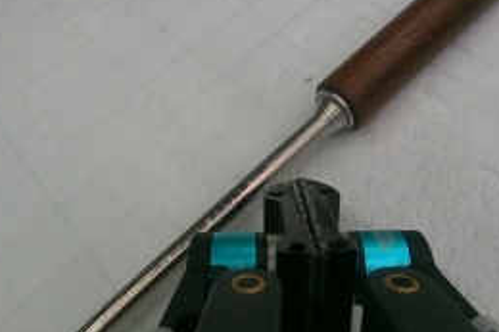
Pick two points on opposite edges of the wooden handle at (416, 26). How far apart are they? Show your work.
Real span ≈ 1.6 cm
Opposite edges: (402, 11), (439, 50)
Span in the image = sqrt((439 - 402)^2 + (50 - 11)^2) = 54 px
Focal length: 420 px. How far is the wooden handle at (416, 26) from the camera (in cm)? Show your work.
Depth = focal length * real span / span in the image = 420 * 1.6 / 54 = 12.4 cm
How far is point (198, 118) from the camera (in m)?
0.13
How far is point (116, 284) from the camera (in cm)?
11.2
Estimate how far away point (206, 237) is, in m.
0.08
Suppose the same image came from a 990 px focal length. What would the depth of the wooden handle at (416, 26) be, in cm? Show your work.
Depth = focal length * real span / span in the image = 990 * 1.6 / 54 = 29.3 cm
